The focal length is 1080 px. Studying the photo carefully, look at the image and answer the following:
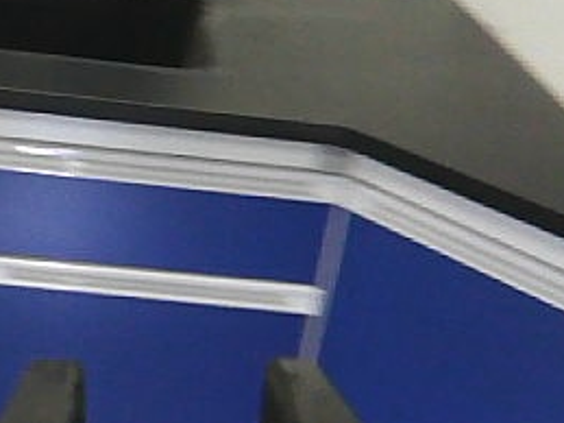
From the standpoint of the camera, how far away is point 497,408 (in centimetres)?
113.4

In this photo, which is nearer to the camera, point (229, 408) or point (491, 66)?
point (229, 408)

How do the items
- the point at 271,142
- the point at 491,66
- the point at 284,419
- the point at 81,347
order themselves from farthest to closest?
the point at 491,66 > the point at 81,347 > the point at 271,142 > the point at 284,419

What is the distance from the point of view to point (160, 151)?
116.3 centimetres

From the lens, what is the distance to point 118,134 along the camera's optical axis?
3.771ft

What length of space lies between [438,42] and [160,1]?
398 millimetres

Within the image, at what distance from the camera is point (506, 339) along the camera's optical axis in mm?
1107

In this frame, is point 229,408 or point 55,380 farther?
point 229,408

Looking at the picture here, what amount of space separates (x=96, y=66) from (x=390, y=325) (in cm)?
44.3

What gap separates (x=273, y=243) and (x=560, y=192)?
1.039 feet

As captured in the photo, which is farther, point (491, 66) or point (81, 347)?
point (491, 66)

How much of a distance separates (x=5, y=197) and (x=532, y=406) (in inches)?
23.29

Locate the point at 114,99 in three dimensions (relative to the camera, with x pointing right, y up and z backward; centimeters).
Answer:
(-17.9, 12.0, -113.5)

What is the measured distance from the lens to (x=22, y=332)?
124.7cm

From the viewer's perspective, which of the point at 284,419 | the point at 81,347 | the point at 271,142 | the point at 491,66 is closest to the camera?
the point at 284,419

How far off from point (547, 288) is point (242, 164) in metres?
0.337

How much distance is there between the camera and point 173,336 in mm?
1264

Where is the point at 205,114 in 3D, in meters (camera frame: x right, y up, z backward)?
(-0.081, 0.103, -1.142)

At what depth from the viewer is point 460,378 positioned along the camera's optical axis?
3.797 feet

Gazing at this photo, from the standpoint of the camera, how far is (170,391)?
4.253ft

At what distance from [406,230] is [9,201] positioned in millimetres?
433

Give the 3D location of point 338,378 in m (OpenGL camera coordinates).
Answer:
(0.063, -0.189, -1.244)

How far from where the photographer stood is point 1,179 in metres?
1.163
